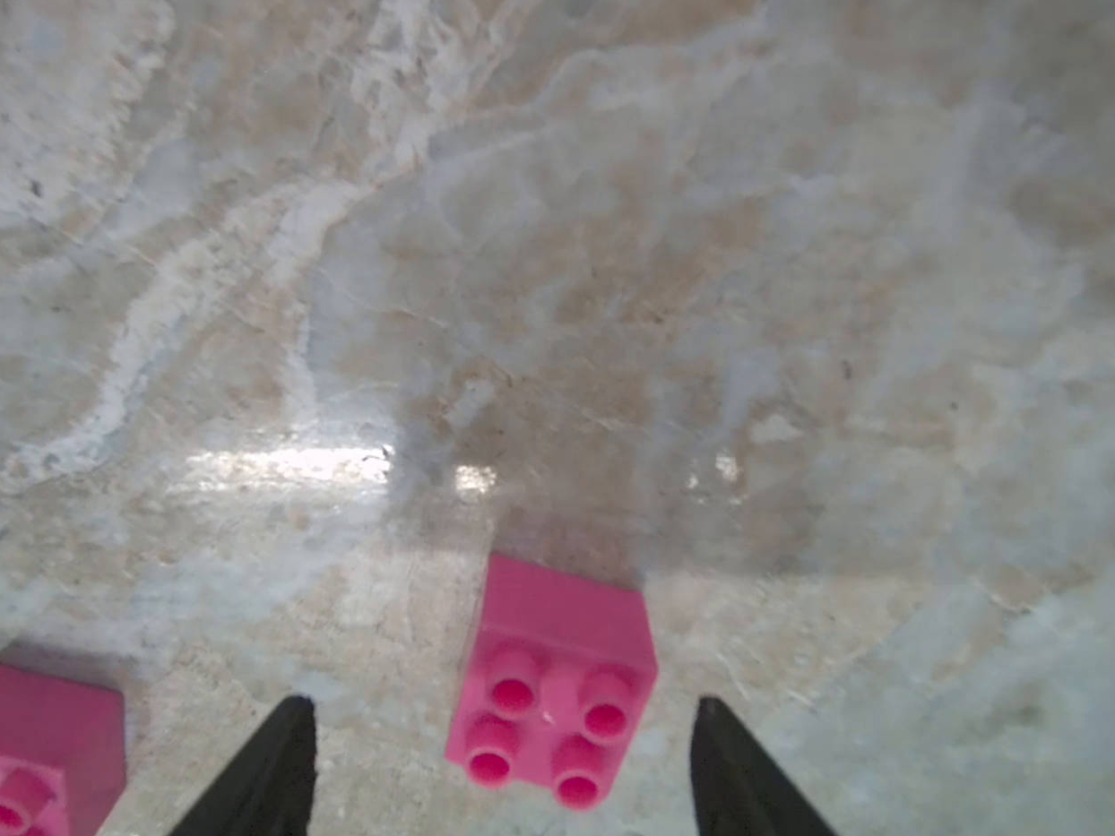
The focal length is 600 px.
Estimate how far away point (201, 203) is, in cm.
10.1
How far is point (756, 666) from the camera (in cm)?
12.4
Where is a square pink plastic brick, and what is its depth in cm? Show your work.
Location: (559, 663)
Edges: (468, 664), (643, 709)
Span in pixels = √((643 - 468)² + (709 - 664)²) = 181 px
Real span ≈ 3.0 cm
Distance = focal length × real span / span in pixels = 600 × 3.0 / 181 = 9.9 cm
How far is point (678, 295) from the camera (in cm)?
10.0
